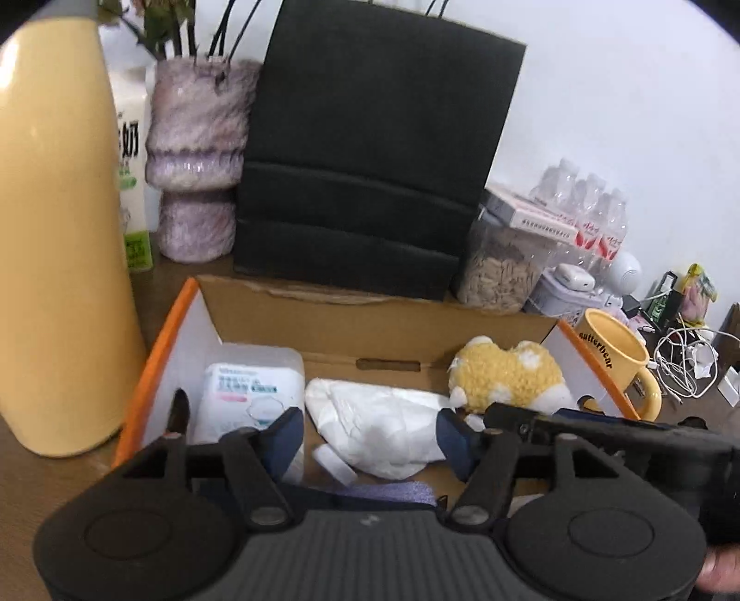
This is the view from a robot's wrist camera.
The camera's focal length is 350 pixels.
depth difference (pixel 655,304 farther than the milk carton at 132,153) - 0.303 meters
distance between the milk carton at 132,153 and pixel 655,304 - 0.912 meters
distance pixel 225,187 to pixel 563,470 - 0.371 meters
pixel 322,303 z distance from camera - 0.250 meters
closer one (pixel 261,167, pixel 563,470) - pixel 563,470
depth of pixel 432,260 - 0.380 meters
pixel 225,187 camera range - 0.318 meters
measured distance pixel 432,260 to pixel 322,303 - 0.178 meters
